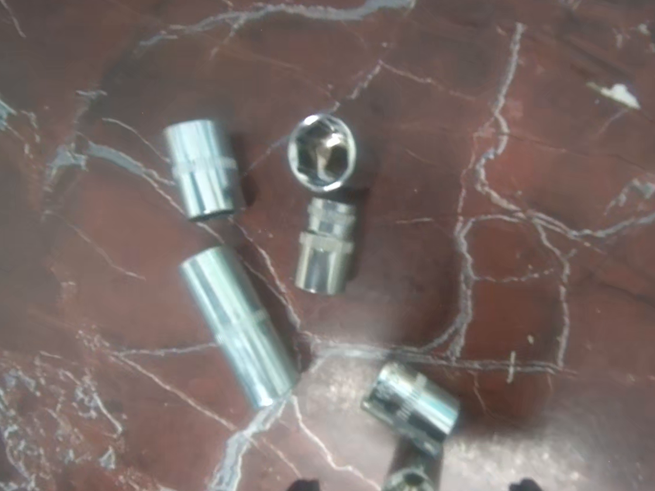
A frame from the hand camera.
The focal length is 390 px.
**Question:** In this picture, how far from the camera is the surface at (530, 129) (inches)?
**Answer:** 4.2

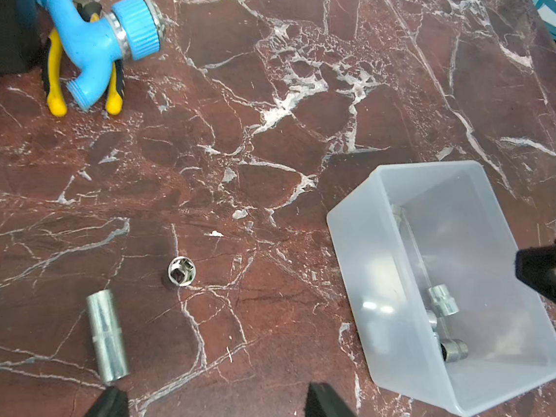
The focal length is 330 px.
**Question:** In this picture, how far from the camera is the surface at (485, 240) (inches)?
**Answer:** 11.5

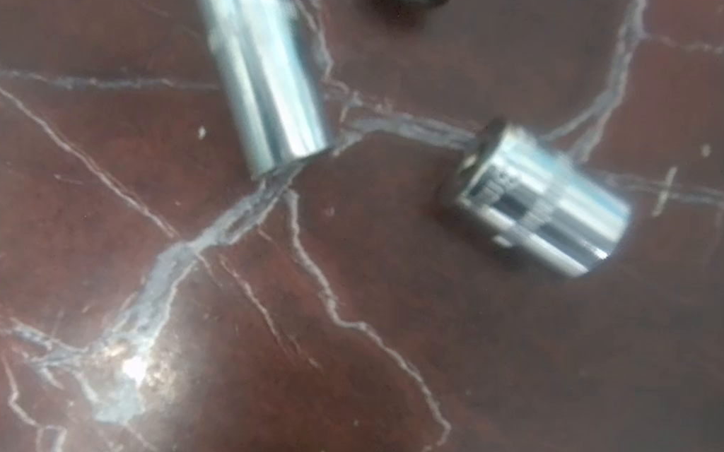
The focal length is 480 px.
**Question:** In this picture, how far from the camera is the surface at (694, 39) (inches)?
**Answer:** 4.3

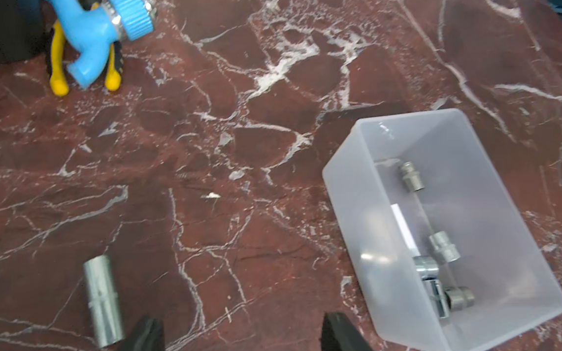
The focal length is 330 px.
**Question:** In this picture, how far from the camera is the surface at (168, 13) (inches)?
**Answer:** 12.0

